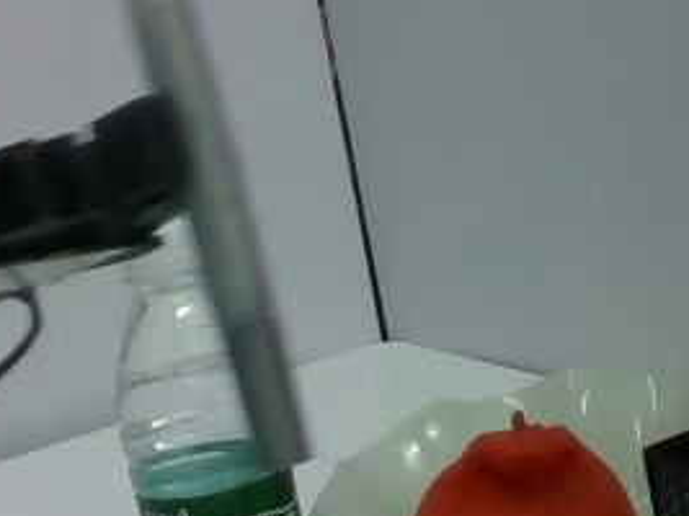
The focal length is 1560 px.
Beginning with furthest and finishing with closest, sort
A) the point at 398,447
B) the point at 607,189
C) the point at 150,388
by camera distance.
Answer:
the point at 607,189
the point at 398,447
the point at 150,388

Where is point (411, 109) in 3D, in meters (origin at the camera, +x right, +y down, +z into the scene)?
(0.041, -0.091, 0.964)

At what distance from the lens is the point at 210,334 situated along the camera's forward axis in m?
0.567

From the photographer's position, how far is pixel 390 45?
964mm

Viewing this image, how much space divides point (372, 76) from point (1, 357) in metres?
0.288

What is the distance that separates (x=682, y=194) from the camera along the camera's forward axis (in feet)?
2.506

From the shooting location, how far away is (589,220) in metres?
0.835

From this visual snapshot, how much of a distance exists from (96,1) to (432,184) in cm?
23.0

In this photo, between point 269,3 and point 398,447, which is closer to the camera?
point 398,447

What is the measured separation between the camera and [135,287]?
0.575 metres

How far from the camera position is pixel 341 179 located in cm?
104.5

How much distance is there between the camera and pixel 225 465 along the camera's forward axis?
22.18 inches

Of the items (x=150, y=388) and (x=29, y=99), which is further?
(x=29, y=99)

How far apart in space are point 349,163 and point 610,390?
38.7 cm

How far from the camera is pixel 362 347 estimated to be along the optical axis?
1.061m

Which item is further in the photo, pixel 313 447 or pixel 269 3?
pixel 269 3

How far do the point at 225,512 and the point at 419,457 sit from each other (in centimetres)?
13.3

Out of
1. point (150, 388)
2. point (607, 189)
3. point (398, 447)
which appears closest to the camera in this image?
point (150, 388)

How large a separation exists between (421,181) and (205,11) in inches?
6.79

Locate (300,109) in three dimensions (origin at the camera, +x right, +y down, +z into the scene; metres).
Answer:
(-0.028, -0.097, 1.026)

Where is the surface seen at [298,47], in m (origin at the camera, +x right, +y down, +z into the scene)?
(-0.030, -0.136, 1.021)

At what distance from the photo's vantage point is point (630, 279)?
0.816 m

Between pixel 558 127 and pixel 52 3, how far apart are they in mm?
320
